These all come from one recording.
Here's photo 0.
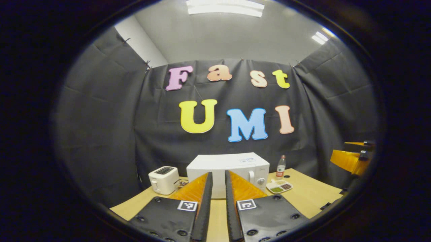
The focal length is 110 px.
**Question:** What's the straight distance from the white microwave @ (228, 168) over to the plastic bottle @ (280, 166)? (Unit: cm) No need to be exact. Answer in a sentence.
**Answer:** That's roughly 47 cm.

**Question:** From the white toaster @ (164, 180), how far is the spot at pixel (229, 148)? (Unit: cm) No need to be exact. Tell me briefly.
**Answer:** Just about 59 cm.

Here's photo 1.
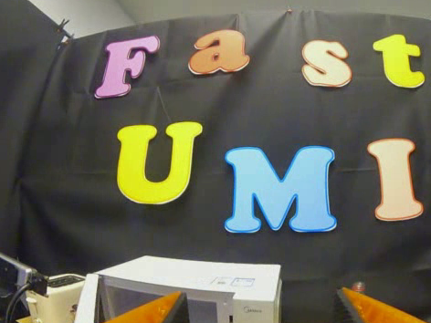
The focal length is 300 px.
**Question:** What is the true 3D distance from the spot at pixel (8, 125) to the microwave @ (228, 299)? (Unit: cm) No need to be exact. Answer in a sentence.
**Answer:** I'd say 112 cm.

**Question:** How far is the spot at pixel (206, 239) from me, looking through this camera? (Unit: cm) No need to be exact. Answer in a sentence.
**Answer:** It's about 86 cm away.

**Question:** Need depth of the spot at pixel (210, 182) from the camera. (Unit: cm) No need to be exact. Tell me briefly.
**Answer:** 91 cm from the camera.

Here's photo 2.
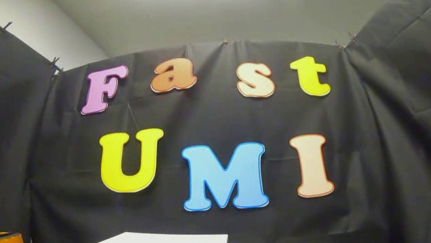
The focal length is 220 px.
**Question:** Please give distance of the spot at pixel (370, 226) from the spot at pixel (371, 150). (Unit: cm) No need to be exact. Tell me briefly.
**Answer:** Approximately 37 cm.

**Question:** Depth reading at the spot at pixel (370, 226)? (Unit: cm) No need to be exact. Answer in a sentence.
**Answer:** The spot at pixel (370, 226) sits about 64 cm away.

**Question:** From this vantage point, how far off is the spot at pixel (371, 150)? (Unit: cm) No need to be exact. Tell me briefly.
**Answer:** 79 cm or so.

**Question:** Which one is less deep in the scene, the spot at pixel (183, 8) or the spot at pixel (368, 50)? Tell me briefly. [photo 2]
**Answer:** The spot at pixel (368, 50), I think.

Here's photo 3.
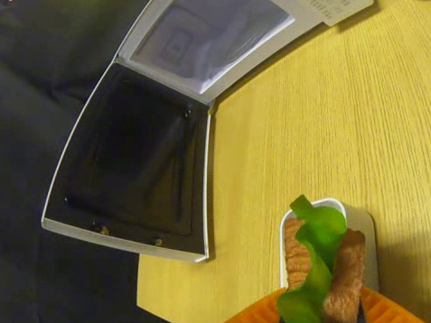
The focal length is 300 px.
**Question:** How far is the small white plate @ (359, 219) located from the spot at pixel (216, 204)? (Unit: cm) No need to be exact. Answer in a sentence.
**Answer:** My estimate is 25 cm.

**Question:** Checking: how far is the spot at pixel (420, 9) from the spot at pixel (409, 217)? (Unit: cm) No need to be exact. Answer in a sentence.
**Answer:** It's about 26 cm.

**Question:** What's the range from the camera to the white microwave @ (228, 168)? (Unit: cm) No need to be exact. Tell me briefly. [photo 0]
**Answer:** 50 cm.

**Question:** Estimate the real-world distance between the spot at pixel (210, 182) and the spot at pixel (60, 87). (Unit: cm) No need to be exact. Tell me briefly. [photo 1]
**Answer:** Close to 84 cm.

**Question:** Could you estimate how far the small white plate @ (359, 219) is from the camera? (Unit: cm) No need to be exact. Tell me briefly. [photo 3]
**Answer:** 18 cm from the camera.

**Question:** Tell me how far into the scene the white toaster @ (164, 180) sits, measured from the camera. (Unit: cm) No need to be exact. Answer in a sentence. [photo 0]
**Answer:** That's 52 cm.

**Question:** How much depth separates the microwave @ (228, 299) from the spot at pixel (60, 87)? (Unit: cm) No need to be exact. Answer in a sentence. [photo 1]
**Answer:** That's about 68 cm.

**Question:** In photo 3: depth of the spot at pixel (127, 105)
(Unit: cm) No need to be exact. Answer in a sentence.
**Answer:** Its depth is about 44 cm.

